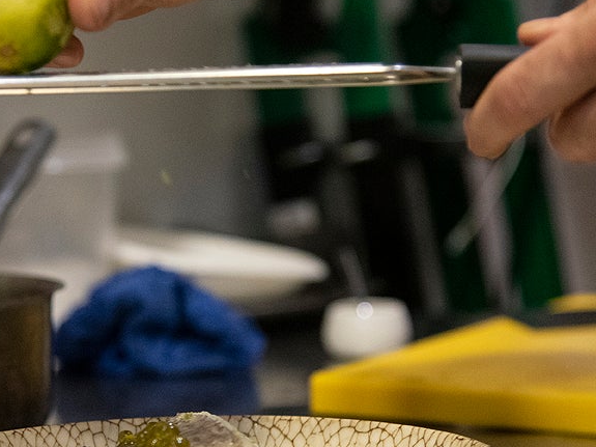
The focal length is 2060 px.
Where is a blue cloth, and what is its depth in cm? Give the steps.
Location: (157, 330)
Edges: (61, 326), (262, 335)
Size in pixels = sqrt((262 - 61)^2 + (335 - 326)^2) = 201 px
Actual size: about 11.9 cm
Distance from the camera = focal length * actual size / size in pixels = 2060 * 11.9 / 201 = 122.0 cm
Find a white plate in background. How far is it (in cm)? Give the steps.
Location: (223, 261)
Edges: (117, 245), (323, 279)
Size in pixels = sqrt((323 - 117)^2 + (279 - 245)^2) = 209 px
Actual size: about 14.0 cm
Distance from the camera = focal length * actual size / size in pixels = 2060 * 14.0 / 209 = 138.0 cm
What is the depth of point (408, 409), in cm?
108.4
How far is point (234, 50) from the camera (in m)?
1.71
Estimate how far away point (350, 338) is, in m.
1.27
